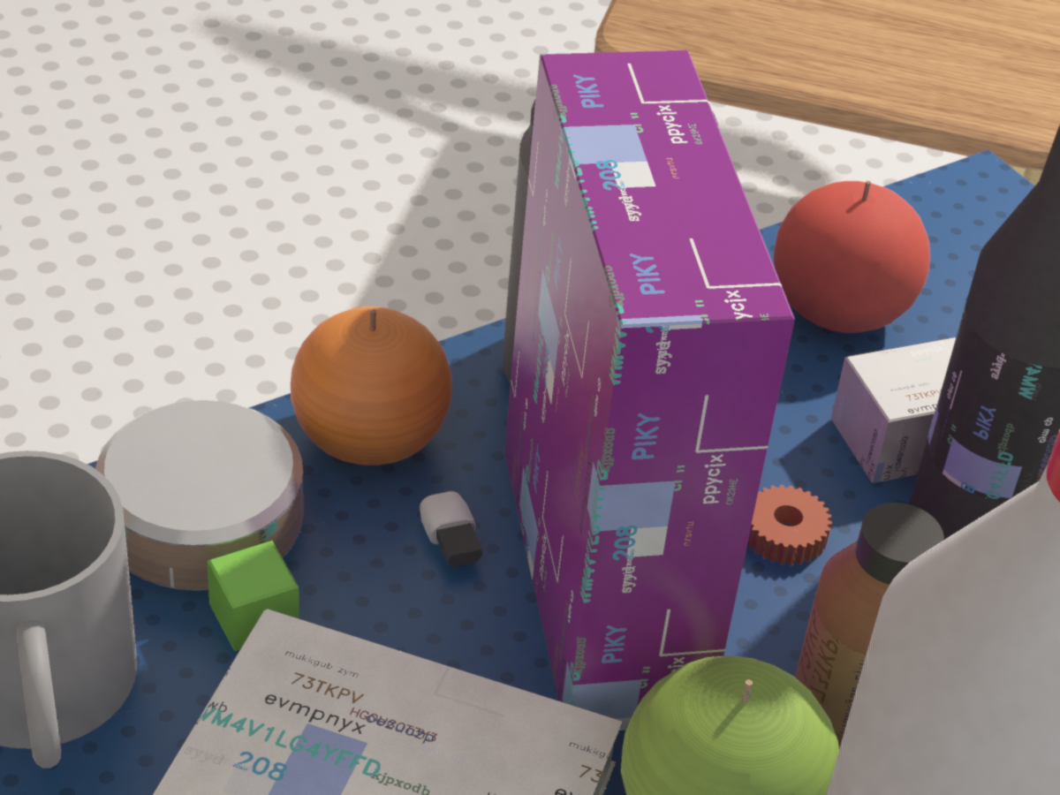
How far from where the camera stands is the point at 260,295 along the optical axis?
2.21m

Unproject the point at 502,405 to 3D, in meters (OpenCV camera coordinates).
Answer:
(-0.013, 0.003, 0.921)

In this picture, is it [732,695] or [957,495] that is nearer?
[732,695]

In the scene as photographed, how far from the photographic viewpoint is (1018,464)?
82.5 centimetres

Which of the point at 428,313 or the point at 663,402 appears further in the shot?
the point at 428,313

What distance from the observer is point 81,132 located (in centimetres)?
240.6

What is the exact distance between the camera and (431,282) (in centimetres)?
224.6

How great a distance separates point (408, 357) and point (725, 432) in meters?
0.21

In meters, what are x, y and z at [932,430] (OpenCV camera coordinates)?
(0.171, 0.014, 0.855)

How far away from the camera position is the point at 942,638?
1.639 ft

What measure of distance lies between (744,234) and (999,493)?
220 mm

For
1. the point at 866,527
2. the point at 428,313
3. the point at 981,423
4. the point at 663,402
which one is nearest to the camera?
the point at 663,402

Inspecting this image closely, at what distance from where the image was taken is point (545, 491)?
2.616ft

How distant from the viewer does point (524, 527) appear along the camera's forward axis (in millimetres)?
854

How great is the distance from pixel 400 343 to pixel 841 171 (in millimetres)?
1686

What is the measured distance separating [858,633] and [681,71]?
219mm

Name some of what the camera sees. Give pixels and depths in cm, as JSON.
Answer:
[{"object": "plug", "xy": [451, 527], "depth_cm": 84.6}, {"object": "cube", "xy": [250, 589], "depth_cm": 79.0}]

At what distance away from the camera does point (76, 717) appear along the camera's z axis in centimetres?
75.7
